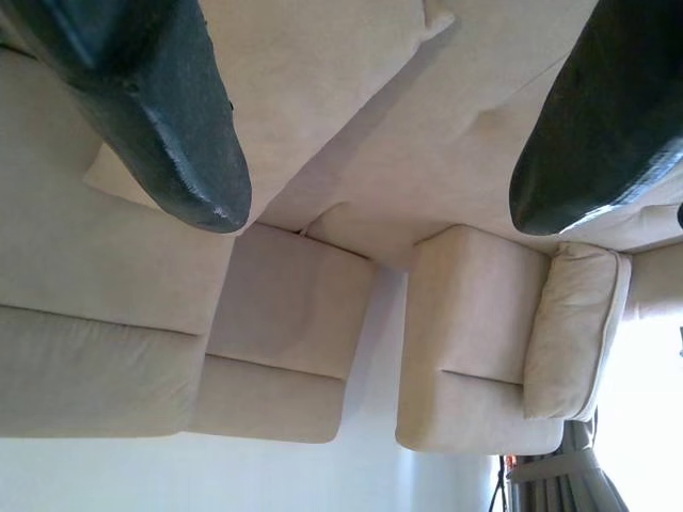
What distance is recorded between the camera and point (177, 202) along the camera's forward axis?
7.7 centimetres

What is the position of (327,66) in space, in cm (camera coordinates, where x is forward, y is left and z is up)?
(45.8, 1.3, 19.8)

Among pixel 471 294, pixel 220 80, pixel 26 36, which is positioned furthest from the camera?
pixel 471 294

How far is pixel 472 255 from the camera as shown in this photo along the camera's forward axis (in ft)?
3.028

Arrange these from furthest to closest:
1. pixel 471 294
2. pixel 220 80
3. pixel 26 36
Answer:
1. pixel 471 294
2. pixel 220 80
3. pixel 26 36

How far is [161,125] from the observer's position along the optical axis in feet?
0.198

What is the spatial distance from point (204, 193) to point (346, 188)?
0.804m

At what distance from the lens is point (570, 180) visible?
0.078m

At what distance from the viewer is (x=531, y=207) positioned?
0.093 metres

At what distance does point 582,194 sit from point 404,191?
788mm

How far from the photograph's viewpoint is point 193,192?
75 millimetres

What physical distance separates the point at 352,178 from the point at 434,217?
0.649 feet

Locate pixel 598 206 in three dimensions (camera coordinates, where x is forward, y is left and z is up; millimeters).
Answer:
(78, -47, 8)

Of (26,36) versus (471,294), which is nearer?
(26,36)

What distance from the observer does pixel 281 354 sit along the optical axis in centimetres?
106.9

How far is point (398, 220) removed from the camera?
94.3cm

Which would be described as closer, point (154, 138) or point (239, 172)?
point (154, 138)

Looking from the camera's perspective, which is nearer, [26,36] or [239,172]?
[26,36]

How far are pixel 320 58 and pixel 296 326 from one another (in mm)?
760

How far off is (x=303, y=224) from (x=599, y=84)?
98.2 cm

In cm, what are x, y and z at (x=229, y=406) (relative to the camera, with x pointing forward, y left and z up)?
(98.6, 25.2, -35.7)

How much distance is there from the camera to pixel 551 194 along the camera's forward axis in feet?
0.278

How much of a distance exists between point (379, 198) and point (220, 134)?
2.687 ft
